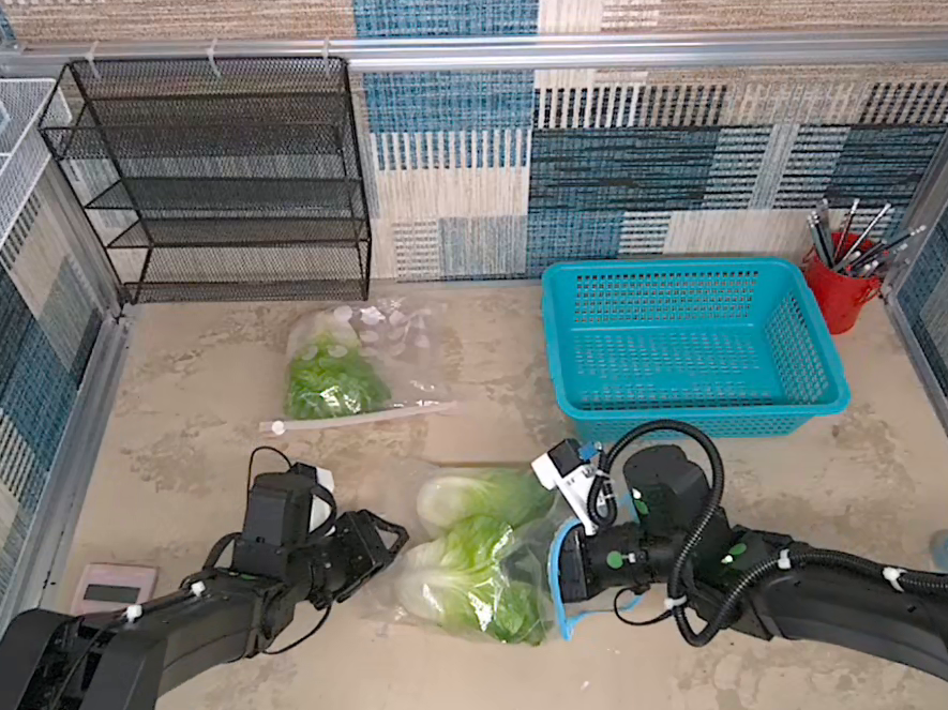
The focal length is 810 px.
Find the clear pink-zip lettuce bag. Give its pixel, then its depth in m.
(359, 359), 1.046 m
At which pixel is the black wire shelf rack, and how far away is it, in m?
(215, 180), 1.122 m
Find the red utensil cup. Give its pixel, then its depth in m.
(844, 290), 1.096 m
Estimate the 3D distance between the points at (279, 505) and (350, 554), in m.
0.13
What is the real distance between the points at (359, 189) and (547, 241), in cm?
29.9
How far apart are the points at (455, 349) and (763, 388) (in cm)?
42.4
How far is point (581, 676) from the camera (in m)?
0.86
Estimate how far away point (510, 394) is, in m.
1.10
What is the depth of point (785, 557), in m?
0.62
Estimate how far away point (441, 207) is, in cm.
116.6
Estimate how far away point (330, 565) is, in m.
0.80
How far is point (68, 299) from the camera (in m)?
1.16
